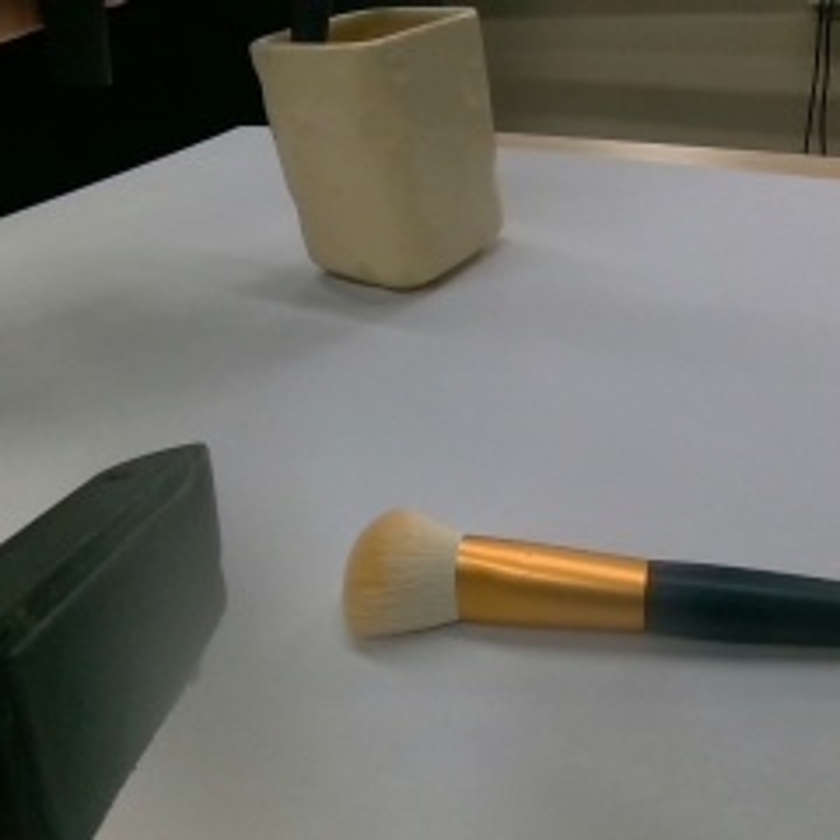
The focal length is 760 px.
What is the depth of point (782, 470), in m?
0.23
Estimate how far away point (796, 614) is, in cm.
17.3
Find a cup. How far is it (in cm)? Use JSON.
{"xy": [390, 145], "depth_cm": 31.2}
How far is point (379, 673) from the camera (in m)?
0.18
